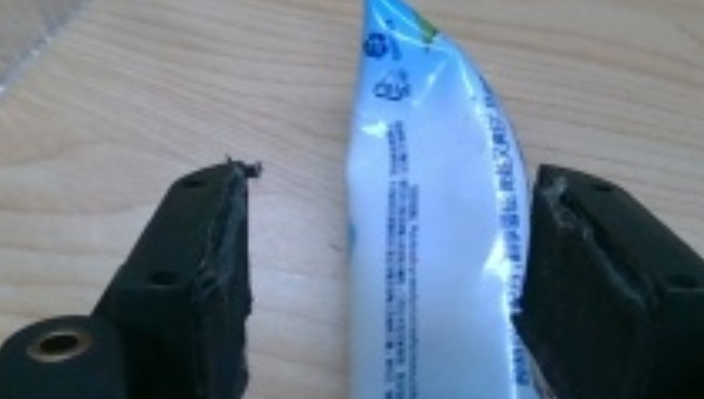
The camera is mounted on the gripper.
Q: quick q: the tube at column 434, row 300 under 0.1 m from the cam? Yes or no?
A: no
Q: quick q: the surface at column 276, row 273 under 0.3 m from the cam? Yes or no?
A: yes
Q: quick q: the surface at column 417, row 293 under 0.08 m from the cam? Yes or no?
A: no
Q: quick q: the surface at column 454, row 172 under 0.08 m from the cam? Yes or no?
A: no
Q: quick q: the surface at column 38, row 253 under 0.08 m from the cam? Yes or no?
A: no
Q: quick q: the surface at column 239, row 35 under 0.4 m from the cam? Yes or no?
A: yes
